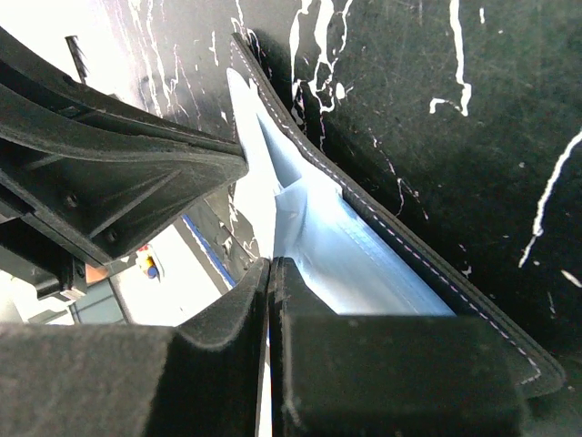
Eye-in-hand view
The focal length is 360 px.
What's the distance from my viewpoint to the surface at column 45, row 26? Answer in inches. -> 21.7 inches.
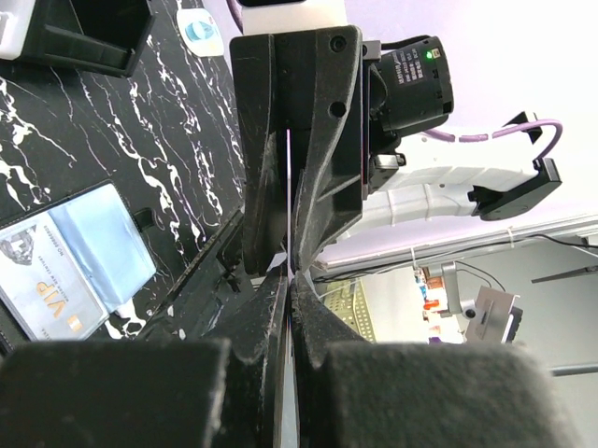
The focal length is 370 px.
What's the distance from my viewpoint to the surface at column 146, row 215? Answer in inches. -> 14.9 inches.
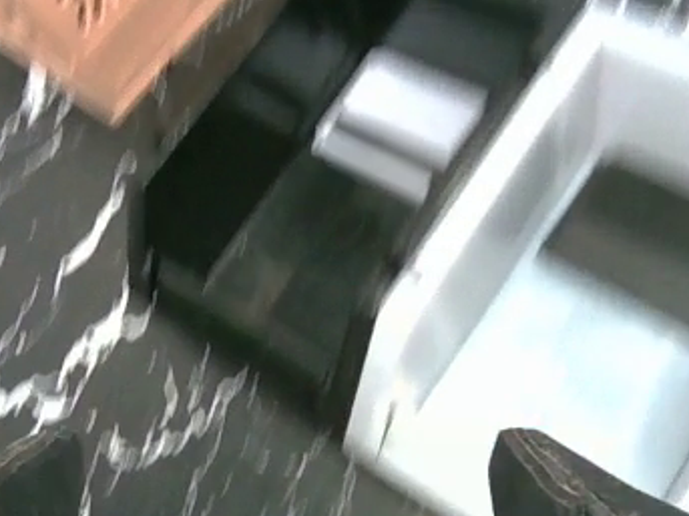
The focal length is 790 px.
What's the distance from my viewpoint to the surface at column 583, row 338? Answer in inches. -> 12.7 inches.
